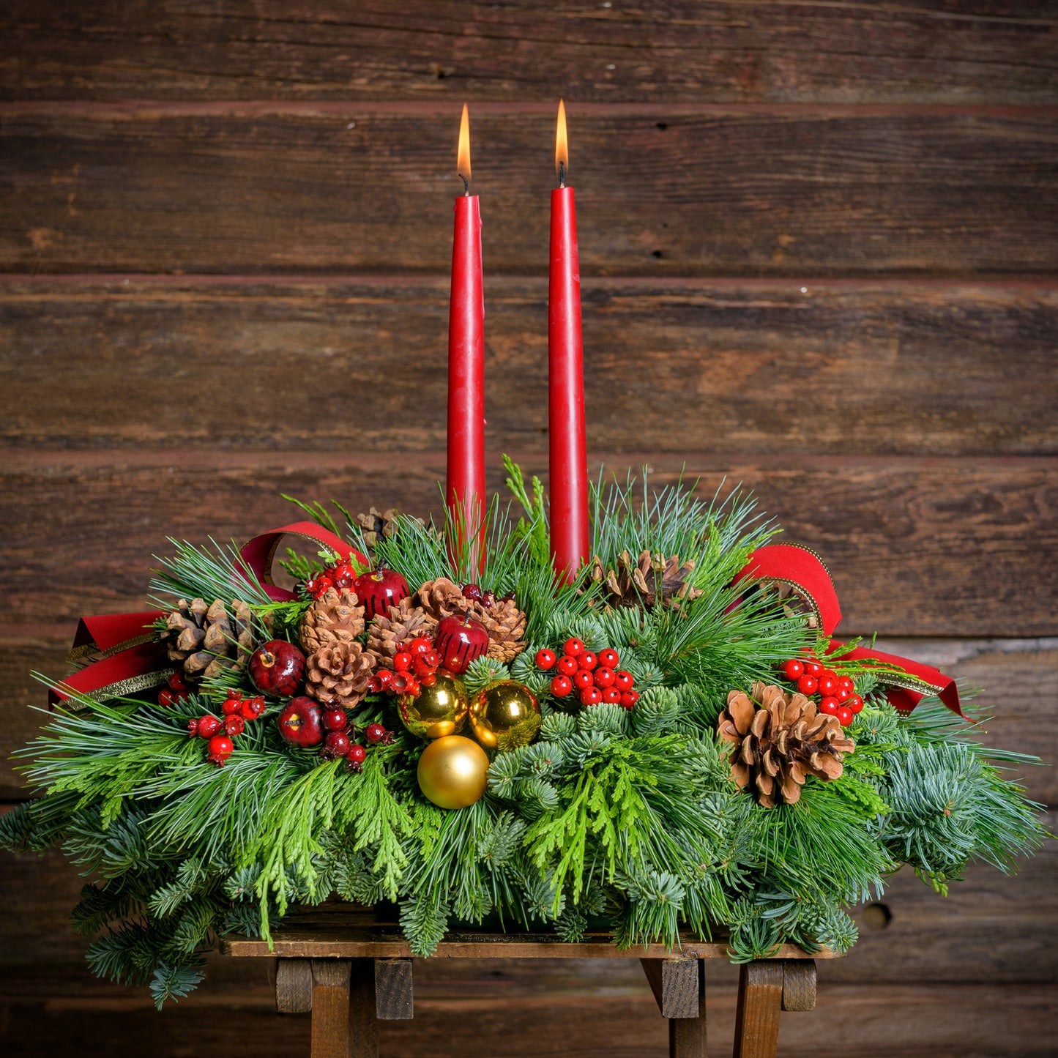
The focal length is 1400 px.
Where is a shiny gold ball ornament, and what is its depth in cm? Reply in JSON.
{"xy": [504, 715], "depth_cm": 77.1}
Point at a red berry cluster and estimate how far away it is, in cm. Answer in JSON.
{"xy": [589, 675], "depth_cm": 79.4}
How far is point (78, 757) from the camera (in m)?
0.798
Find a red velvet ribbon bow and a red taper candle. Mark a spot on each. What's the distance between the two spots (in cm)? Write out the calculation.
Red velvet ribbon bow: at (140, 639), depth ~ 86.8 cm
Red taper candle: at (564, 377), depth ~ 86.5 cm
Offset in the image plane ~ 31.0 cm
Depth offset = 86.8 - 86.5 = 0.3 cm
Total distance = sqrt(offset in the image plane**2 + depth offset**2) = sqrt(31.0**2 + 0.3**2) = 31.0 cm
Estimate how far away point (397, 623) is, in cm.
80.9
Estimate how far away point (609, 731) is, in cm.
78.3
